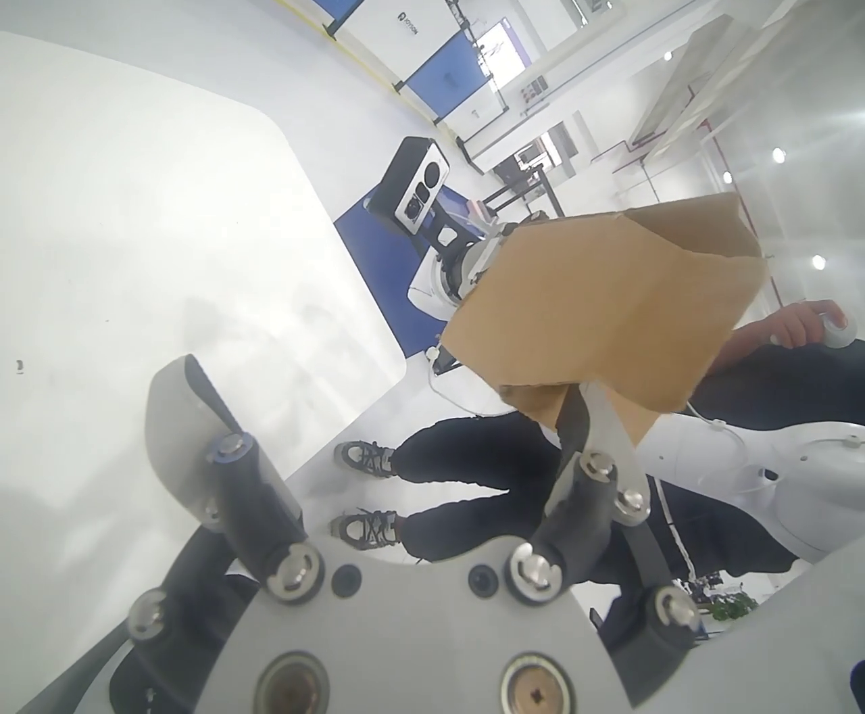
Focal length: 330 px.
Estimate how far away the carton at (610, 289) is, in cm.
12.0
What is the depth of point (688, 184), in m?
5.686
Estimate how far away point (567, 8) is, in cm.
423.9
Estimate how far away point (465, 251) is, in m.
0.312
